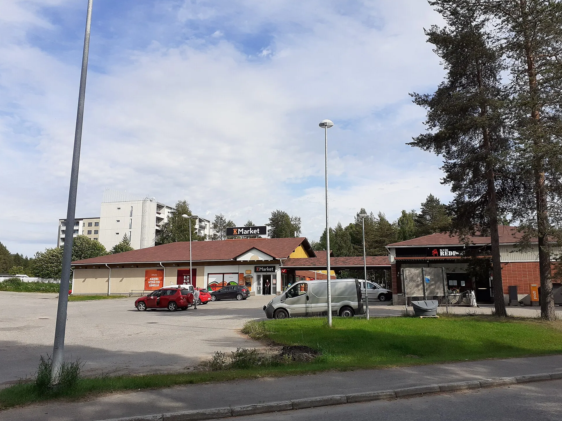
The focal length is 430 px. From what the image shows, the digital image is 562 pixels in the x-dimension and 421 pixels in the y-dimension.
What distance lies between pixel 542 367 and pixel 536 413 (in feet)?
13.6

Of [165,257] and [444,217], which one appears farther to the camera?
[444,217]

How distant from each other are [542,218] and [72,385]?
16.7m

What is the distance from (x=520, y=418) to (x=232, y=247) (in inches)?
1922

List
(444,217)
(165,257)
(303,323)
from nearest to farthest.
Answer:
(303,323), (165,257), (444,217)

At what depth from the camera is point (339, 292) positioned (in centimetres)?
2076

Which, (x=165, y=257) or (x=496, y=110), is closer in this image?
(x=496, y=110)

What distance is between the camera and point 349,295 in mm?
20689

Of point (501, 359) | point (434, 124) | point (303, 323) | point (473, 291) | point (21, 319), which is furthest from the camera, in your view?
point (473, 291)

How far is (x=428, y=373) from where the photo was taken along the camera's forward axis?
9.12 m

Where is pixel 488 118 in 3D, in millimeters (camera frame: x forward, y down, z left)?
(17482, -3759, -8425)

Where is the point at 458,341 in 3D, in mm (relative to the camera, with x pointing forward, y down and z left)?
(13129, 3998, -5390)

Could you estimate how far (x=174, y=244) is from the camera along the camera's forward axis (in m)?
58.5

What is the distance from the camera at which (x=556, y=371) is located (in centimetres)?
930

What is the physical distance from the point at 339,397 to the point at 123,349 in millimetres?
8689

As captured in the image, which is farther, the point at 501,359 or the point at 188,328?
the point at 188,328

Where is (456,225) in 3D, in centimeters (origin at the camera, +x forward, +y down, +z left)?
(2062, 70, -839)

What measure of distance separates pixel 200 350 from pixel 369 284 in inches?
1032

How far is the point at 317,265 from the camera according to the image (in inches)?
1792

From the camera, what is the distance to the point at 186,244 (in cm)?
5777

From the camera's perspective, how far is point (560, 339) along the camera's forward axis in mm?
14060

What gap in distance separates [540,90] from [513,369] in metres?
12.0

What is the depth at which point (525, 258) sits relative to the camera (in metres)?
31.0
